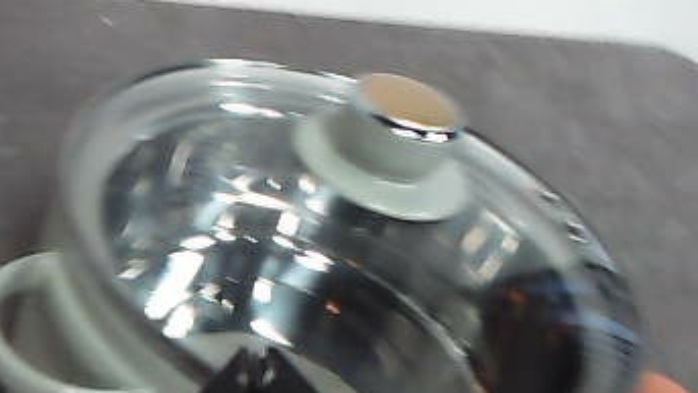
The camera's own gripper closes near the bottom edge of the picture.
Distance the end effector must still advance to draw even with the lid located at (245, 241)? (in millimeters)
302
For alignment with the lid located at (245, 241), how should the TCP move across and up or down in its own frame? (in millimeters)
left by 6, down by 110
